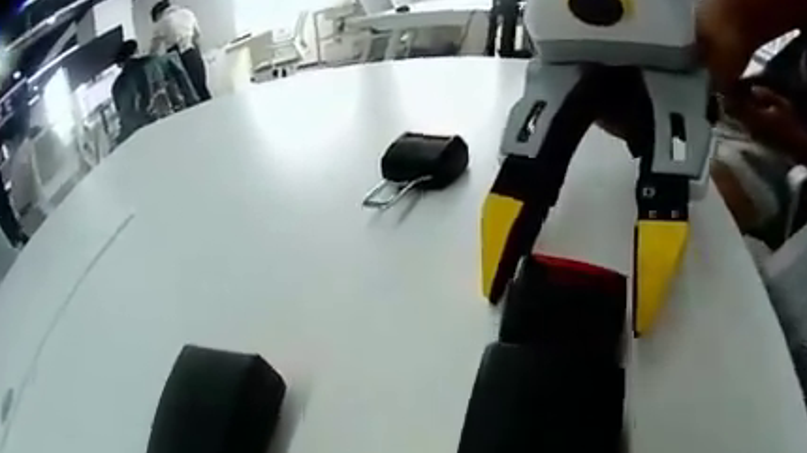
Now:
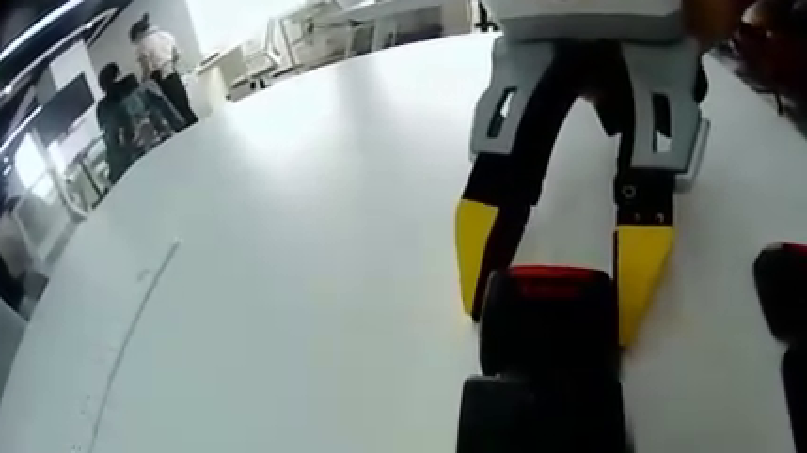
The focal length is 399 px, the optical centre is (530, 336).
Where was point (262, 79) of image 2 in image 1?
[285, 69]
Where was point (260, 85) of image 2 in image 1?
[282, 74]
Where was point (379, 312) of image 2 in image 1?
[211, 276]
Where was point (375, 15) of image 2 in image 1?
[394, 26]
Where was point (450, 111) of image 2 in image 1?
[356, 122]
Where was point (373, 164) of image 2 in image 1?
[274, 161]
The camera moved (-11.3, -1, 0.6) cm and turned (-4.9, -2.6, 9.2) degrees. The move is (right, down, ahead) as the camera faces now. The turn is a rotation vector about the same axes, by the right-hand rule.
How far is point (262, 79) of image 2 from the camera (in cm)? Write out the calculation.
Match in image 1: (285, 69)
Lens distortion: too large to triangulate
Depth by eye: about 243.4 cm
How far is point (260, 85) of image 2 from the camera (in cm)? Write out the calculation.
Match in image 1: (282, 74)
Lens distortion: too large to triangulate
Depth by eye: about 243.3 cm
